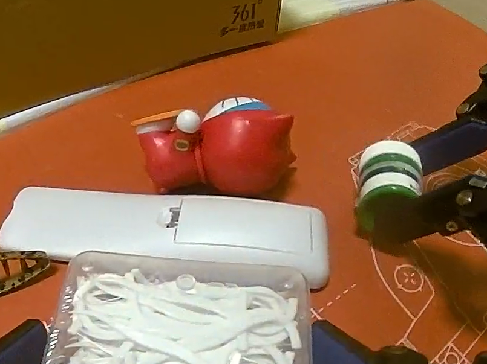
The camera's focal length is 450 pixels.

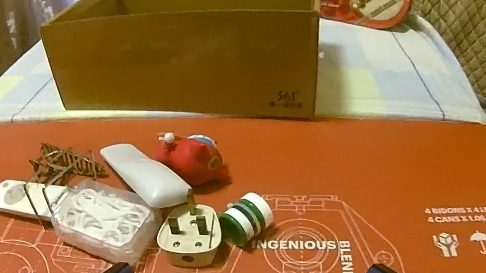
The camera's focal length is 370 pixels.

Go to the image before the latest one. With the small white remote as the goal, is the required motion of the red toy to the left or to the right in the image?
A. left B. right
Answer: A. left
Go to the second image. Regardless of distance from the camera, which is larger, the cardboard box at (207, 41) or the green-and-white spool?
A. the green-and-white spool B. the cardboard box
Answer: B. the cardboard box
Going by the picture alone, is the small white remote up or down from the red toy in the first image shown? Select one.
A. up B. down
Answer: B. down
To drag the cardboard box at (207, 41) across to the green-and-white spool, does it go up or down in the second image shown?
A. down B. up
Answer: A. down
